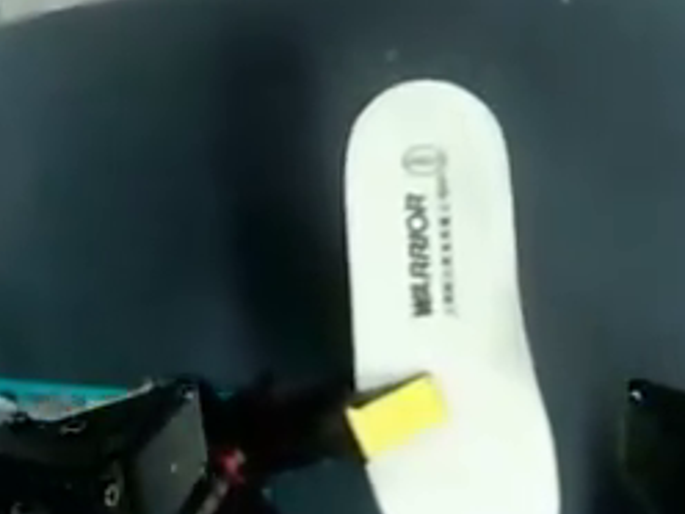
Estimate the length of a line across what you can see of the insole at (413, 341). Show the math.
True span ≈ 7.2 cm
Endpoints: (354, 351), (524, 325)
Span in pixels = √((524 − 354)² + (351 − 325)²) = 172 px
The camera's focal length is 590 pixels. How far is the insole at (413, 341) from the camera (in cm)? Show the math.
Distance = focal length × true span ÷ span in pixels = 590 × 7.2 ÷ 172 = 24.7 cm
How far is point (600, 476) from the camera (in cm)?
44.4
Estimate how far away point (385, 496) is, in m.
0.243
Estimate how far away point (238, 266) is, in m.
0.442
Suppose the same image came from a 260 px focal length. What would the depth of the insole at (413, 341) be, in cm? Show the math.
Distance = focal length × true span ÷ span in pixels = 260 × 7.2 ÷ 172 = 10.9 cm
